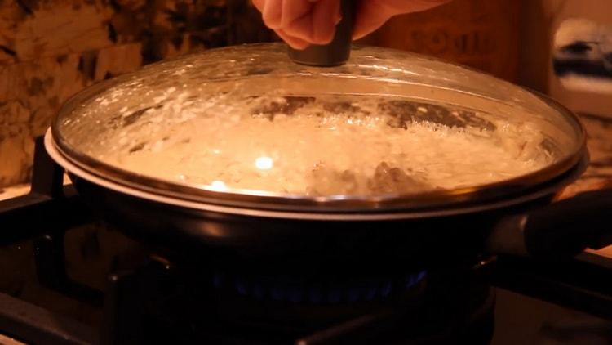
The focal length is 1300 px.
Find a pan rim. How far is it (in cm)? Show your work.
Position in the image: (313, 214)
Edges: (48, 153), (570, 181)
Size in the image = √((570 − 48)² + (181 − 153)²) = 523 px
Physical size ≈ 25.2 cm
Distance = focal length × physical size ÷ size in the image = 1300 × 25.2 ÷ 523 = 62.6 cm
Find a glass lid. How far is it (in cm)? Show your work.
Position in the image: (317, 129)
Edges: (52, 125), (583, 137)
Size in the image = √((583 − 52)² + (137 − 125)²) = 531 px
Physical size ≈ 30.8 cm
Distance = focal length × physical size ÷ size in the image = 1300 × 30.8 ÷ 531 = 75.4 cm
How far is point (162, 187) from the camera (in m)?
0.626
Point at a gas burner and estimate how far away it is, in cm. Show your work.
Position in the image: (317, 287)
Edges: (214, 285), (418, 284)
Size in the image = √((418 − 214)² + (285 − 284)²) = 204 px
Physical size ≈ 10.7 cm
Distance = focal length × physical size ÷ size in the image = 1300 × 10.7 ÷ 204 = 68.2 cm
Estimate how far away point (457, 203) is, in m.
0.619
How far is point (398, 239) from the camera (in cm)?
62.4
